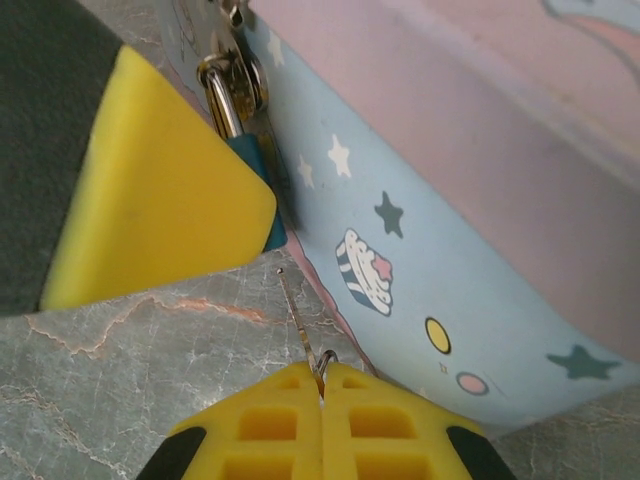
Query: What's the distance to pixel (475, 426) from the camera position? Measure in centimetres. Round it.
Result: Approximately 7 centimetres.
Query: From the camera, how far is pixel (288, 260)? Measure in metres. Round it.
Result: Approximately 0.18 metres.
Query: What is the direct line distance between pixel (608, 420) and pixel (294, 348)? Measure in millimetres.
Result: Approximately 114 millimetres.
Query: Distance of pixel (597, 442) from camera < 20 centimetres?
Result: Yes.
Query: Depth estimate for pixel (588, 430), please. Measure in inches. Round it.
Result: Approximately 5 inches.
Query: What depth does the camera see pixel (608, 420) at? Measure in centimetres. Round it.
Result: Approximately 12 centimetres.
